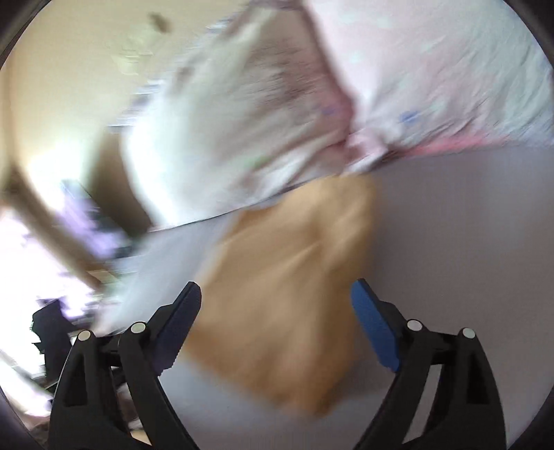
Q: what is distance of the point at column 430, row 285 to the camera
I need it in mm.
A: 129
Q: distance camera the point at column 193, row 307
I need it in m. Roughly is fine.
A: 0.10
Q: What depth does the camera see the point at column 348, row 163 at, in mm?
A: 284
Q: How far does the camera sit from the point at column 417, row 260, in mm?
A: 146
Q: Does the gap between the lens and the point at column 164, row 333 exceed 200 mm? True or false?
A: False
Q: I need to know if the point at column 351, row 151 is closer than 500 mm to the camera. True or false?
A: True
